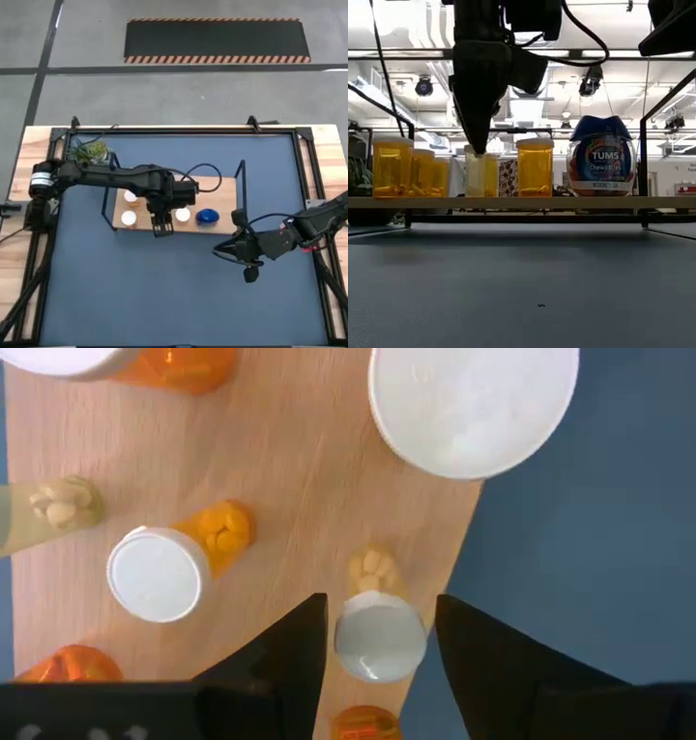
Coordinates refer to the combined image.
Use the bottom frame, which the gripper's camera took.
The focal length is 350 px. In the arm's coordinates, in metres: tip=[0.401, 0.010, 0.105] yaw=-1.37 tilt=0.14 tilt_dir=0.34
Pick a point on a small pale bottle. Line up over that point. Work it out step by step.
Small pale bottle: at (378, 636)
Spot straight below the gripper: (383, 608)
Error right in the image: about -0.002 m
Error up in the image: about -0.004 m
Image right, in the arm's axes = (cos(yaw), sin(yaw)) = (cos(-1.37), sin(-1.37)) = (0.199, -0.980)
Image up, in the arm's axes = (-sin(yaw), cos(yaw)) = (0.980, 0.199)
Move = error right * image right + error up * image up = -0.002 * (0.199, -0.980) + (-0.004) * (0.980, 0.199) = (-0.004, 0.001) m
Target = tip + move = (0.401, 0.010) + (-0.004, 0.001) = (0.397, 0.011) m
Length of the move = sqrt((-0.004)^2 + 0.001^2) = 0.004 m
Lined up before moving (within 0.02 m)? 0.004 < 0.02, so yes
